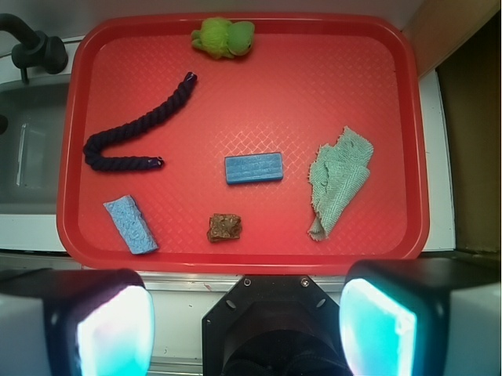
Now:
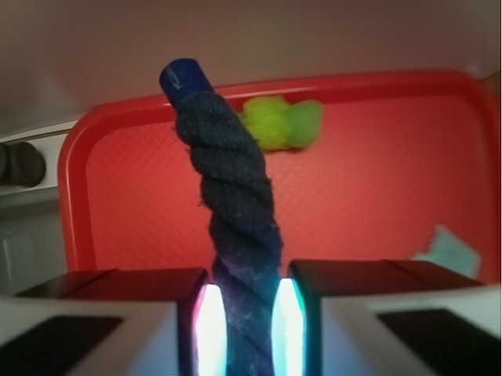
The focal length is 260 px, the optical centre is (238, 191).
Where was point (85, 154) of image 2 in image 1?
[95, 51]
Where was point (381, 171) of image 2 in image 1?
[302, 82]
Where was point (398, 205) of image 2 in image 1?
[312, 109]
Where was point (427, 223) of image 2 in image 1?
[336, 126]
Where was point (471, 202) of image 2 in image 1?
[379, 116]
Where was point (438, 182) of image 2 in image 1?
[349, 97]
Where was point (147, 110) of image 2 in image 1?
[140, 23]
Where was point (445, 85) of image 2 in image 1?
[361, 27]
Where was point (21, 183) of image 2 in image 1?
[49, 67]
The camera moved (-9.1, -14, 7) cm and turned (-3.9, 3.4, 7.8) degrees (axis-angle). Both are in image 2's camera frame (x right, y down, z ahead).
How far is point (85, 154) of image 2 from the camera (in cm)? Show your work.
Match in image 1: (95, 51)
Lens distortion: too large to triangulate
Estimated depth ≈ 22.2 cm
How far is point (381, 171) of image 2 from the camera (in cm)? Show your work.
Match in image 1: (302, 82)
Lens distortion: small
Corrected for the turn = (302, 82) rotated by (3.9, -3.4, -7.8) degrees = (271, 55)
Disparity in y = 55 − 171 = -116 px
Pixels from centre = 55 − 191 = -136 px
Depth = (focal length × move down − pixels from centre × move ahead) / disparity = (260 × (-14) − (-136) × 7) / (-116) = (-3640 − (-952)) / (-116) = -2688 / (-116) = 23.2 cm
